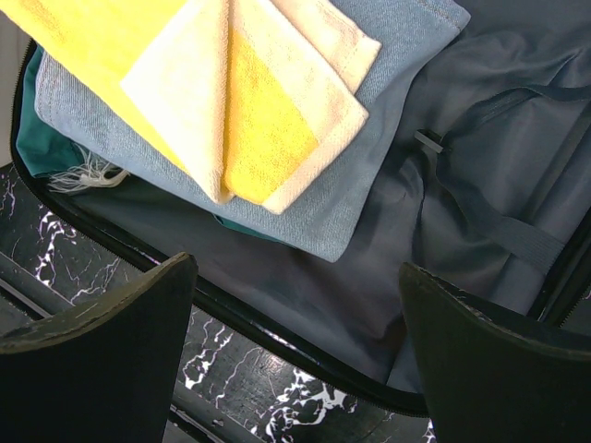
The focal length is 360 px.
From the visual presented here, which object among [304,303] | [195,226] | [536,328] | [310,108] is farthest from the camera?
[195,226]

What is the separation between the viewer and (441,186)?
303 mm

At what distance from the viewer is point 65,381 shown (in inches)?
2.67

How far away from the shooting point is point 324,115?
240 mm

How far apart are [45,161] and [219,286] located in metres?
0.171

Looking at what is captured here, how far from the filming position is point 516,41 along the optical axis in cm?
28.9

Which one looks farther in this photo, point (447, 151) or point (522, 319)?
point (447, 151)

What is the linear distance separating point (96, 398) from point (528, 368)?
0.289 feet

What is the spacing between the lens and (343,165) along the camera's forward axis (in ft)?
0.869

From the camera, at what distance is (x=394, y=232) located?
0.311 metres

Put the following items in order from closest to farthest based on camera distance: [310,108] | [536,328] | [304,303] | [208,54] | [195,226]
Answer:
1. [536,328]
2. [208,54]
3. [310,108]
4. [304,303]
5. [195,226]

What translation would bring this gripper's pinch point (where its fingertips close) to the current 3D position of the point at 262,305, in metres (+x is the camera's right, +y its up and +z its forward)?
(-0.025, -0.040, 0.118)

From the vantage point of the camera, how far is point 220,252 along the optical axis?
295 mm

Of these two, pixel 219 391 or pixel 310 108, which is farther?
pixel 219 391

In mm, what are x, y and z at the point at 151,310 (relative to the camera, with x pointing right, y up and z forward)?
(-44, -25, 107)

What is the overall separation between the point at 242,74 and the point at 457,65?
7.48 inches

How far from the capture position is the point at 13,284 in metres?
0.428

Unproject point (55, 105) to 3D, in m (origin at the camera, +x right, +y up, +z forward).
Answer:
(-0.169, 0.083, 0.248)

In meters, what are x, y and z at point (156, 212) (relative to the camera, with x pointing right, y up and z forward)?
(-0.123, 0.011, 0.310)

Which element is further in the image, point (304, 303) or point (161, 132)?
point (304, 303)

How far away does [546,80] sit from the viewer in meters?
0.278

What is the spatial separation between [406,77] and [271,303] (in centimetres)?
19.2

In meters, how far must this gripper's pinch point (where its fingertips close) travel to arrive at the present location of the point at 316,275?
0.161

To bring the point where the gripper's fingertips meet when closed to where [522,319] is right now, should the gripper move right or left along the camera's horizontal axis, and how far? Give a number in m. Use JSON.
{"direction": "right", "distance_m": 0.056}

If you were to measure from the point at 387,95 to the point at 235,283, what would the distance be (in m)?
0.176

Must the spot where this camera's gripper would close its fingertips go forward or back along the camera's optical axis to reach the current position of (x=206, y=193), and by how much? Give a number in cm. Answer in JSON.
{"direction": "forward", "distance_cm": 9.9}

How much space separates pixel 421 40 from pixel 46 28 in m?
0.243
